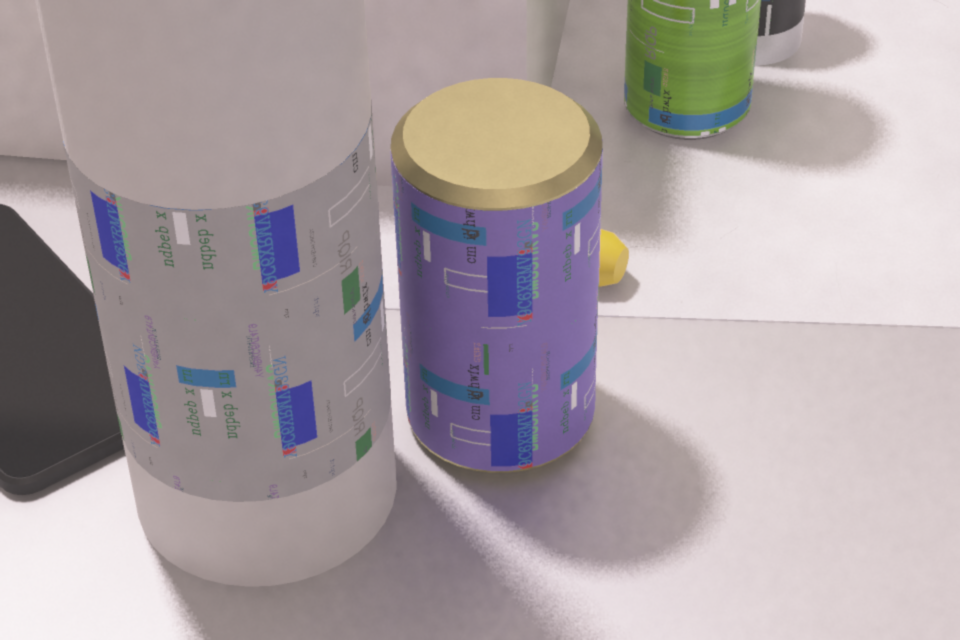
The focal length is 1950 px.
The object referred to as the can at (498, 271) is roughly 13.3 centimetres long.
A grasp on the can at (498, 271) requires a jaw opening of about 6.4 centimetres.
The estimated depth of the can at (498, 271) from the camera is 59.8 centimetres.
